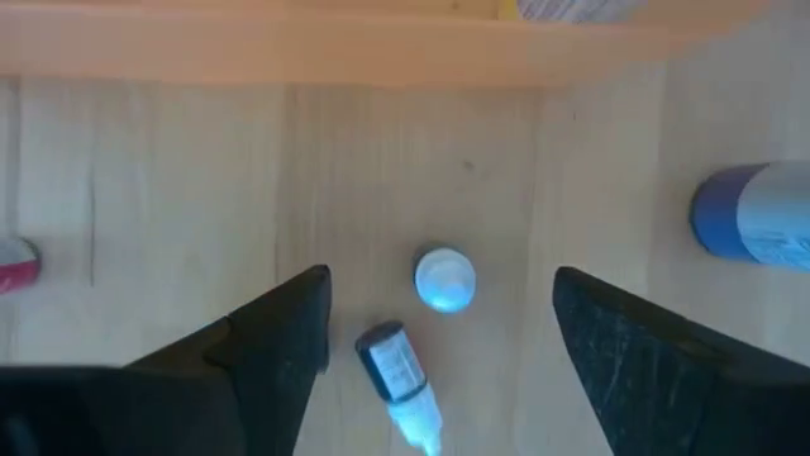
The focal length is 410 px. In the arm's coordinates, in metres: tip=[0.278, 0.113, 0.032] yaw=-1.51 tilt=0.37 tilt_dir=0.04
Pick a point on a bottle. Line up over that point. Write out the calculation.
Bottle: at (384, 347)
Spot straight below the gripper: (435, 283)
Gap right in the picture ~ -0.017 m
Gap up in the picture ~ -0.021 m
Picture right, in the arm's axes = (cos(yaw), sin(yaw)) = (cos(-1.51), sin(-1.51)) = (0.061, -0.998)
Picture up, in the arm's axes = (-sin(yaw), cos(yaw)) = (0.998, 0.061)
Move = gap right * picture right + gap up * picture up = -0.017 * (0.061, -0.998) + (-0.021) * (0.998, 0.061) = (-0.022, 0.016) m
Goal = tip + move = (0.278, 0.113) + (-0.022, 0.016) = (0.256, 0.129) m
Length of the move = sqrt((-0.022)**2 + 0.016**2) = 0.027 m
Lined up already (within 0.02 m)? 0.027 >= 0.02, so no
